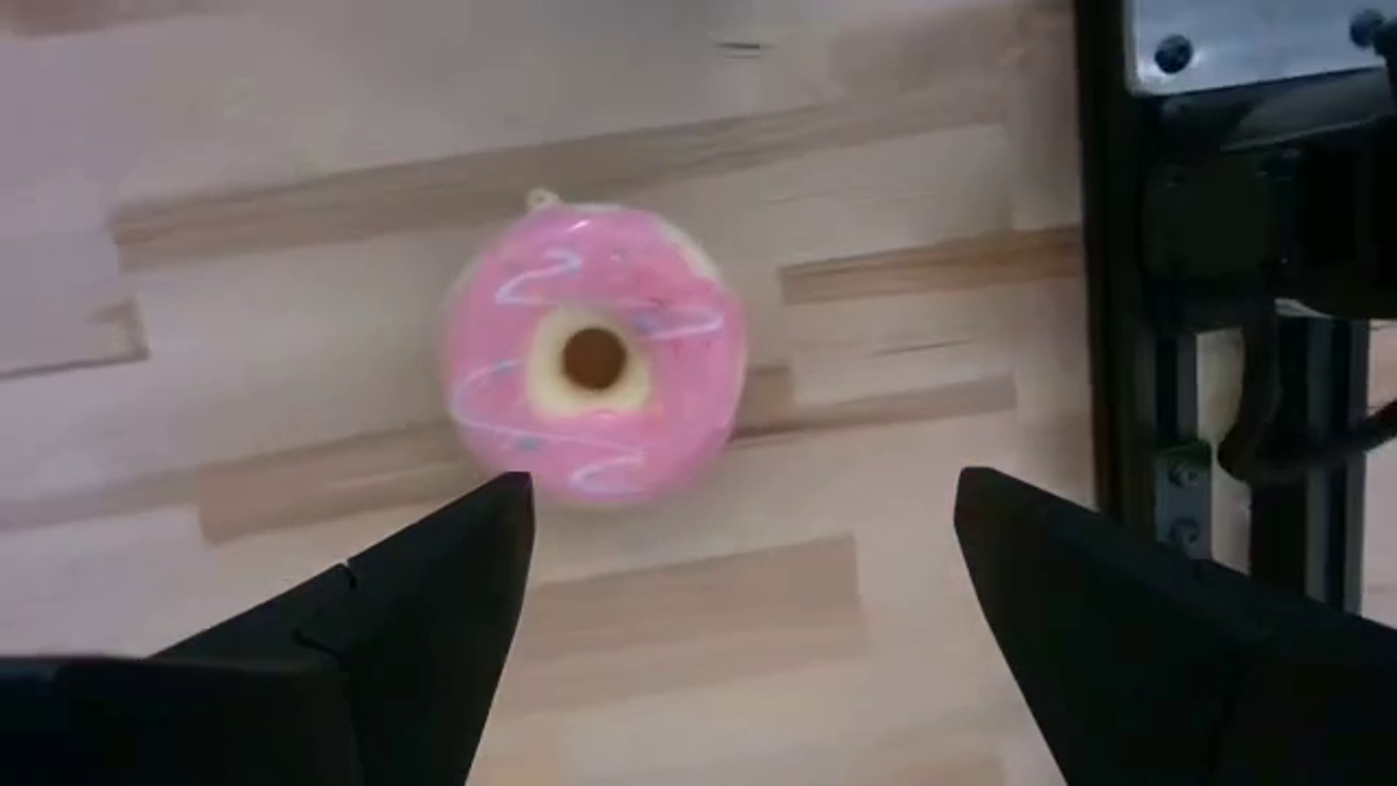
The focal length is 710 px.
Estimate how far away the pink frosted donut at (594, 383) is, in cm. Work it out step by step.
Physical size: about 8.4 cm
Edge pixels: (588, 504), (603, 205)
Apparent size = sqrt((603 - 588)^2 + (504 - 205)^2) = 299 px
Depth = focal length * physical size / apparent size = 710 * 8.4 / 299 = 19.9 cm
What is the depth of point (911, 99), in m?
0.21
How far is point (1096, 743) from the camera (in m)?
0.08
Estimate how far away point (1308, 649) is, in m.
0.06
